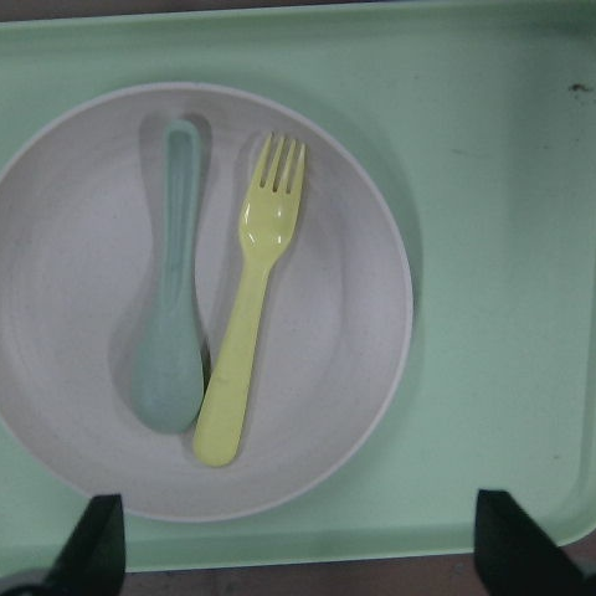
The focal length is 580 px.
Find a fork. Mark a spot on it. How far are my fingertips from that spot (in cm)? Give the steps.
Where the fingertips would meet: at (295, 505), depth ≈ 16.0 cm
Fork: at (268, 214), depth ≈ 26.0 cm
Forward = object depth − fingertip depth = 26.0 − 16.0 = 10.0 cm
Right of the fingertips ≈ -0.5 cm
Down from the fingertips ≈ -9.5 cm
Straight-line distance = √(forward² + right² + down²) = √(10.0² + (-0.5)² + (-9.5)²) = 13.8 cm
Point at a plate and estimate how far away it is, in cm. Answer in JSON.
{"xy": [58, 273], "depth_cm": 27.0}
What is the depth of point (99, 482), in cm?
28.5
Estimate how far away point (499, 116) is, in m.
0.264
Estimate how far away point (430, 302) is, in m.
0.281
